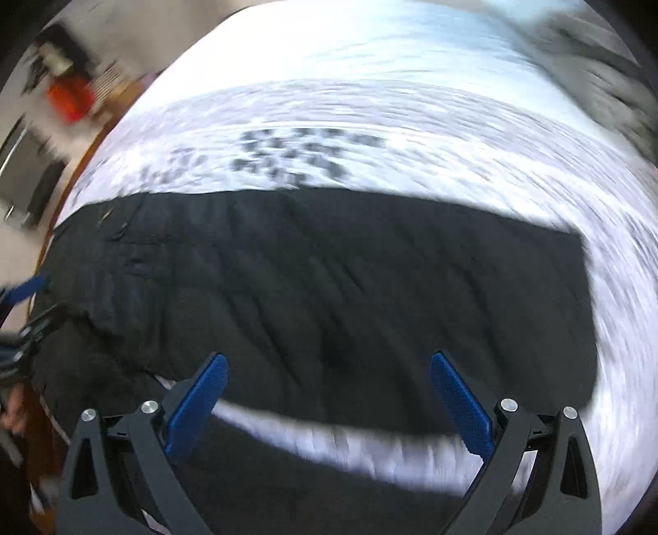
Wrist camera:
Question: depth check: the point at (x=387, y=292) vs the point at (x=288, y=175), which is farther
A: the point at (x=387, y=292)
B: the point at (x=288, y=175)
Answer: B

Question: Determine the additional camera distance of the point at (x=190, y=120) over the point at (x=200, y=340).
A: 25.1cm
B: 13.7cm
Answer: B

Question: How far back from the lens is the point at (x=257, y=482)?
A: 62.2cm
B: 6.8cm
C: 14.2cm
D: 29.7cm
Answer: C

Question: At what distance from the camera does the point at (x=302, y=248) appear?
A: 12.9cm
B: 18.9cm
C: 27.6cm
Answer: B

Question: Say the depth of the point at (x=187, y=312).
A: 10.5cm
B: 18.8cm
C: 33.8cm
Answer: B

